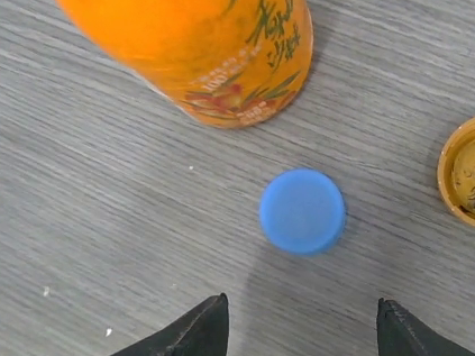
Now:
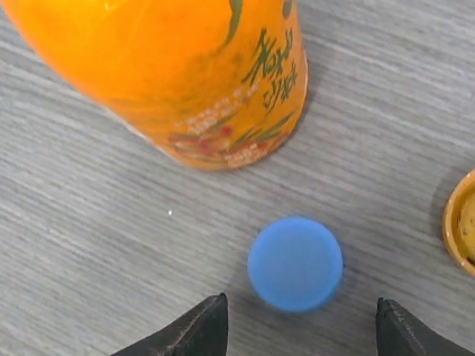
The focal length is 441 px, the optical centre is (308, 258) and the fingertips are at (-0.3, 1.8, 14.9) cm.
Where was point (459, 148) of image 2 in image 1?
[455, 103]
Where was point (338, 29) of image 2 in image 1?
out of view
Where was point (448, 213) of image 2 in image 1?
[441, 165]
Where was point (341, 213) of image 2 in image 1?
[344, 166]
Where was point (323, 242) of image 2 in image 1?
[327, 191]
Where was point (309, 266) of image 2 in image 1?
[313, 214]
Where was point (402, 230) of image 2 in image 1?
[400, 181]
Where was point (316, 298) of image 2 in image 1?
[320, 243]
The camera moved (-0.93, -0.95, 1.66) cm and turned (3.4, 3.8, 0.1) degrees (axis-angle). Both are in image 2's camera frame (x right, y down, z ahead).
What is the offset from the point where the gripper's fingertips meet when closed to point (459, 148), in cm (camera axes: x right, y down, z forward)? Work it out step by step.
Match in image 1: (455, 103)
Lens distortion: small
Corrected for the turn = (455, 103) rotated by (-3.4, -3.8, -0.1) degrees = (421, 134)
Disparity in x = 421 - 459 = -38 px
Pixels from centre = 421 - 308 = 113 px
Depth = (focal length · move right - pixels from centre · move ahead) / disparity = (441 · (-0.93) - 113 · 1.66) / (-38) = (-410.13 - 187.58) / (-38) = -597.71 / (-38) = 15.7 cm
Right of the camera = (x - centre x) · depth / focal length = (459 - 308) · 15.7 / 441 = 5.4 cm
Down from the camera = (y - centre y) · depth / focal length = (148 - 258) · 15.7 / 441 = -3.9 cm
From the fingertips = (right, down, depth) - fingertips = (5.4, -3.9, 15.7) - (-0.3, 1.8, 14.9) = (5.7, -5.7, 0.8) cm
Between the fingers? no
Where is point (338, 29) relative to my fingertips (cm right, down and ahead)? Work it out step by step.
Match in image 1: out of view, so can't triangulate
Depth ≈ 16.2 cm
Right of the camera = (x - centre x) · depth / focal length = (338 - 308) · 16.2 / 441 = 1.1 cm
Down from the camera = (y - centre y) · depth / focal length = (29 - 258) · 16.2 / 441 = -8.4 cm
From the fingertips = (right, down, depth) - fingertips = (1.1, -8.4, 16.2) - (-0.3, 1.8, 14.9) = (1.4, -10.2, 1.3) cm
Between the fingers? no
